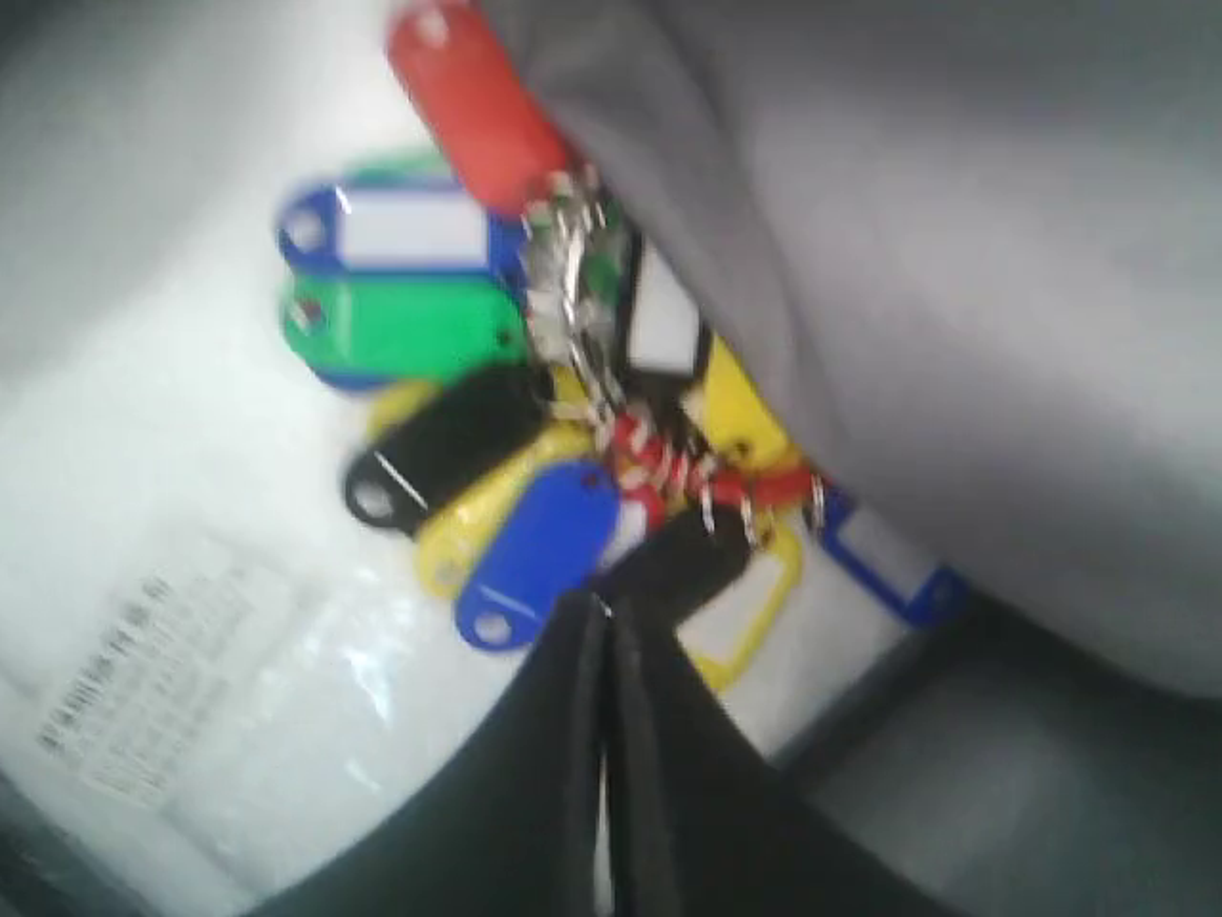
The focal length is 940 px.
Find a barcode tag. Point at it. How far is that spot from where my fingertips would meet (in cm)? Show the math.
Where the fingertips would meet: at (604, 670), depth ≈ 12.0 cm
Barcode tag: at (193, 625), depth ≈ 19.3 cm
Forward = object depth - fingertip depth = 19.3 - 12.0 = 7.3 cm
Right of the fingertips ≈ -8.4 cm
Down from the fingertips ≈ 1.0 cm
Distance = √(forward² + right² + down²) = √(7.3² + (-8.4)² + 1.0²) = 11.2 cm
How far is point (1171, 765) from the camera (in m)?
0.197
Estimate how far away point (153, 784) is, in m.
0.194
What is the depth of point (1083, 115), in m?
0.145
